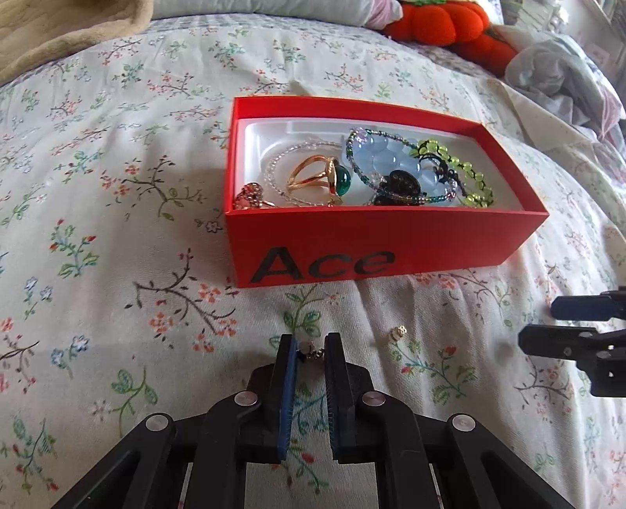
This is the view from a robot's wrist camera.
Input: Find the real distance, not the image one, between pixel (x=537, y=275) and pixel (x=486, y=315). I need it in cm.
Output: 7.6 cm.
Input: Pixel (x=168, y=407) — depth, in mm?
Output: 99 mm.
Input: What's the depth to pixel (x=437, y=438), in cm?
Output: 6.2 cm.
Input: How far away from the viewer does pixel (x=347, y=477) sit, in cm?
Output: 9.6 cm.
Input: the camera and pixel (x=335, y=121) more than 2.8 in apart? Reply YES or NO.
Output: YES.
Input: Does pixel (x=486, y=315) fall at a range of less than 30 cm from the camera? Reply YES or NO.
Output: YES.
